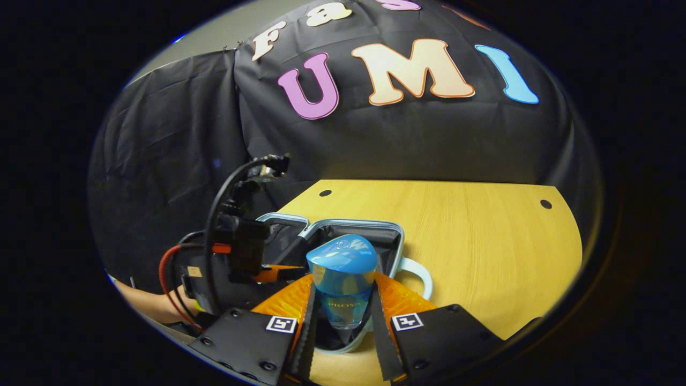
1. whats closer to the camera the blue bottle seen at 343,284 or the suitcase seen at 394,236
blue bottle
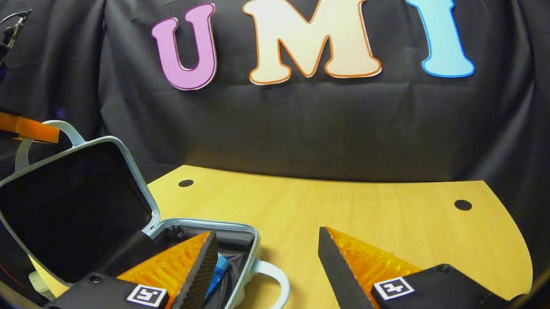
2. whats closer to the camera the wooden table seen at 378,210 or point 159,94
wooden table seen at 378,210
